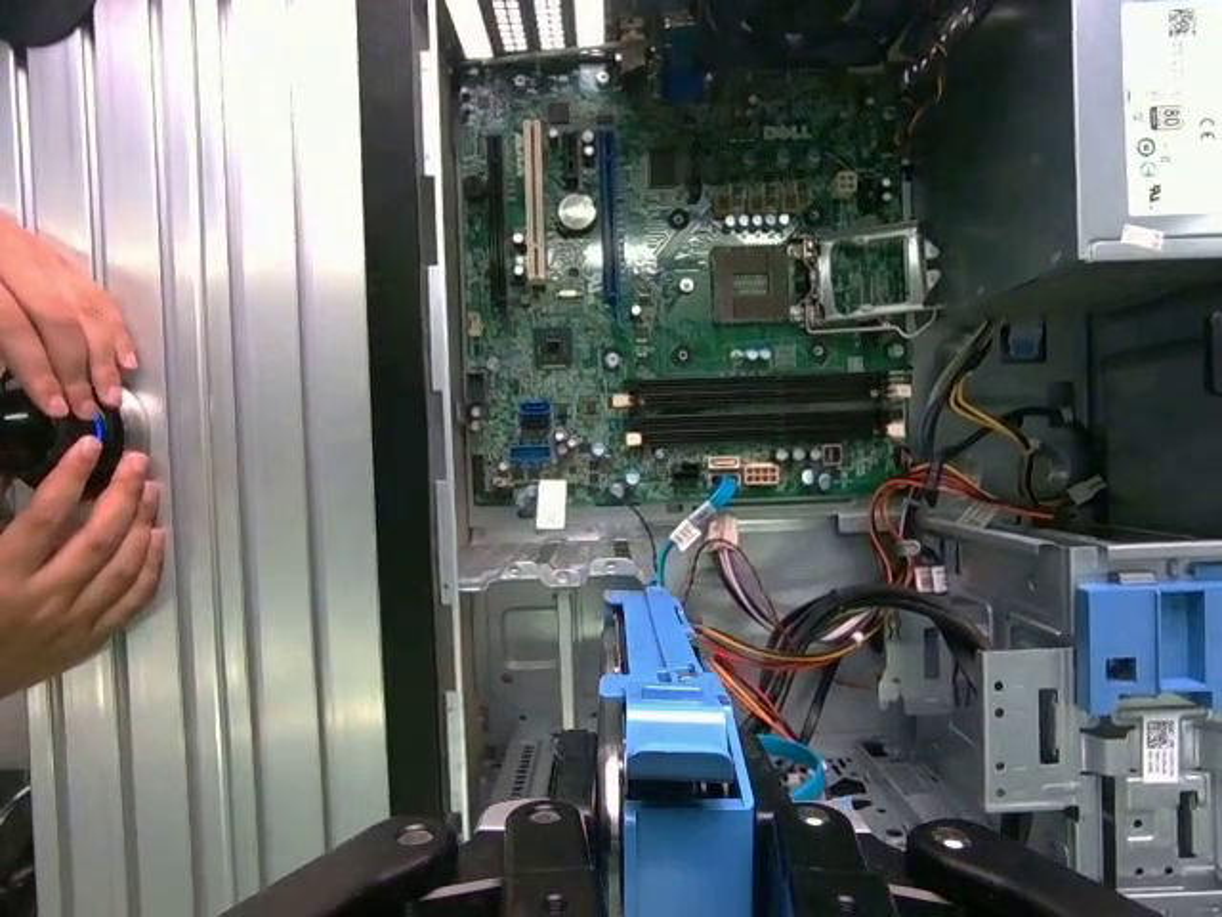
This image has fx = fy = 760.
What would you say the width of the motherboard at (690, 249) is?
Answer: 24.5 cm.
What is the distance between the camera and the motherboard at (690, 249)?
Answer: 41.5 cm.
